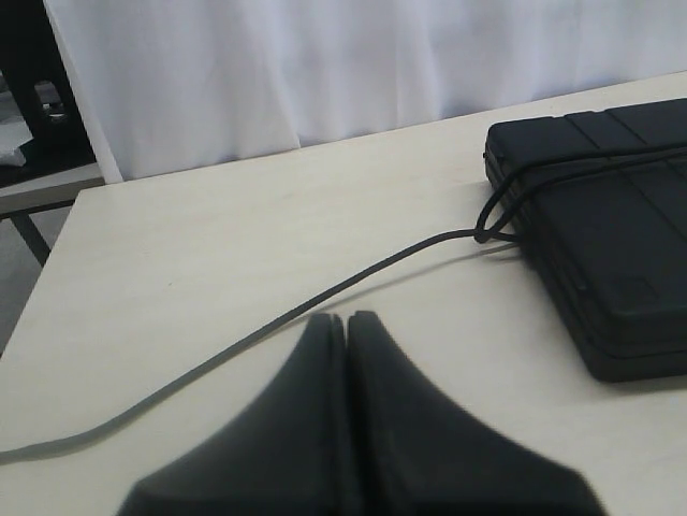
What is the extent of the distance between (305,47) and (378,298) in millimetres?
335

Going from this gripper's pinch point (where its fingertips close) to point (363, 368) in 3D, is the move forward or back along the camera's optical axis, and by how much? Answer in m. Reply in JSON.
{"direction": "back", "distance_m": 0.030}

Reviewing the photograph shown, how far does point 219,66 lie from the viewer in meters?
0.601

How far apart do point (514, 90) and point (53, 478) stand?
637 millimetres

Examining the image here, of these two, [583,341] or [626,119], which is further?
[626,119]

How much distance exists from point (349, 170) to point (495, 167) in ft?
0.606

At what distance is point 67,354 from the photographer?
0.412 m

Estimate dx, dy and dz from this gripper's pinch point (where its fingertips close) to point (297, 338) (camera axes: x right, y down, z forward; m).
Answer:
(-0.034, 0.046, 0.274)

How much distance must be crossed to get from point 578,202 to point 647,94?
394 mm

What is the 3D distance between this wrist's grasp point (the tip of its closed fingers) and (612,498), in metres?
0.225

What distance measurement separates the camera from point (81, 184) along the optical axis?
70.3 centimetres

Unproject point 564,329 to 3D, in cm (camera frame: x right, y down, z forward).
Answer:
(15.3, 6.6, 36.6)

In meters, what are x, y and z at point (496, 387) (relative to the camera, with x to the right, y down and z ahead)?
(0.097, 0.096, 0.333)

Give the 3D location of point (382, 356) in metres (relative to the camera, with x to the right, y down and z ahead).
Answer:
(0.007, 0.021, 0.093)

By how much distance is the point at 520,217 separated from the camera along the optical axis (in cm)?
43.0

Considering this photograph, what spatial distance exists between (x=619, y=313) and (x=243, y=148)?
0.484 m

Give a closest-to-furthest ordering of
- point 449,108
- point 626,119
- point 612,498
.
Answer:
point 612,498
point 626,119
point 449,108

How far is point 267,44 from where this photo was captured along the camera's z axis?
23.47 inches

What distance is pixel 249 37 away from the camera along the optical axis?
23.15 inches

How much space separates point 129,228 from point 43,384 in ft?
0.689

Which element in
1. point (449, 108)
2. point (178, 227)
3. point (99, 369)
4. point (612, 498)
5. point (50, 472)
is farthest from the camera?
point (449, 108)

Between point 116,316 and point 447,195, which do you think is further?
point 447,195

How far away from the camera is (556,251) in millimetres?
360

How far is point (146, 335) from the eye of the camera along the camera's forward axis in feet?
1.373

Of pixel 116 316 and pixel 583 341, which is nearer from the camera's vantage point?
pixel 583 341

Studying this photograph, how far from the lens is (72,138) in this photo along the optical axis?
2.406 feet

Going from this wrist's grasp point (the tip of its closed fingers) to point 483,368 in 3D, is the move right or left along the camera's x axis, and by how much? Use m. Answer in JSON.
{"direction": "right", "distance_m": 0.091}
